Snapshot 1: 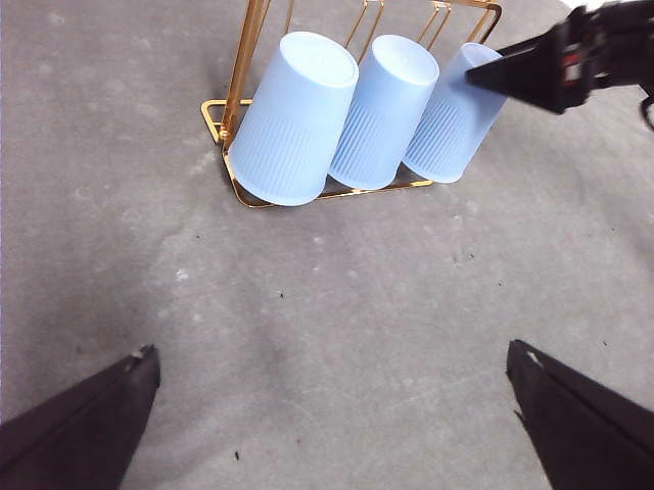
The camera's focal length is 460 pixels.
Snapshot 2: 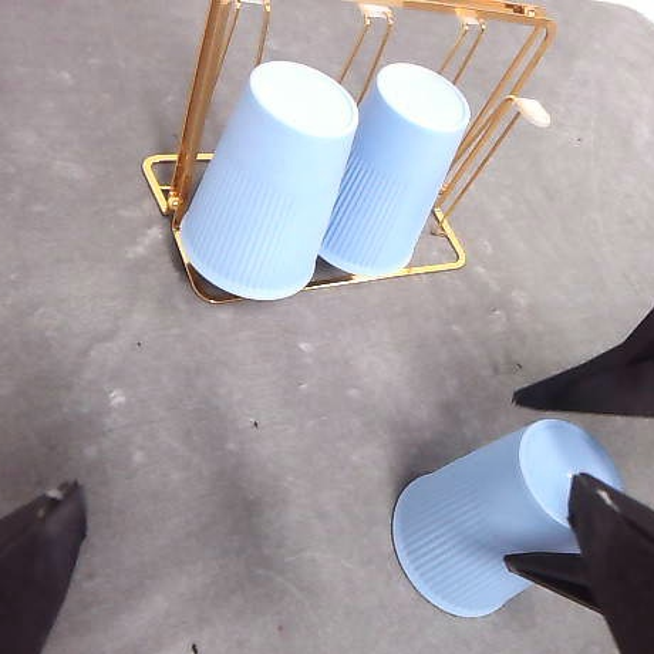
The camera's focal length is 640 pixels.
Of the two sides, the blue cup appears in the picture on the right.
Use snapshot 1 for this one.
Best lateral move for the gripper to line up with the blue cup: right.
